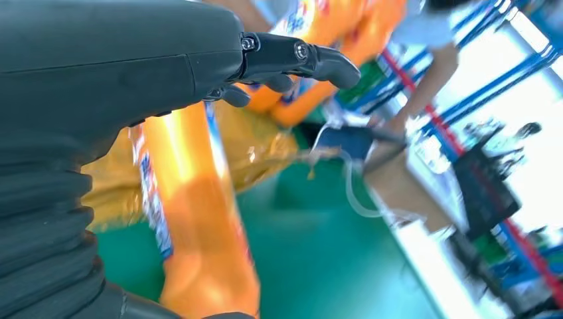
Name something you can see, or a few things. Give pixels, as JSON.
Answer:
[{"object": "bottle", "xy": [199, 225]}, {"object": "palm", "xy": [119, 72]}]

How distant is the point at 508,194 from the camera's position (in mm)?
1433
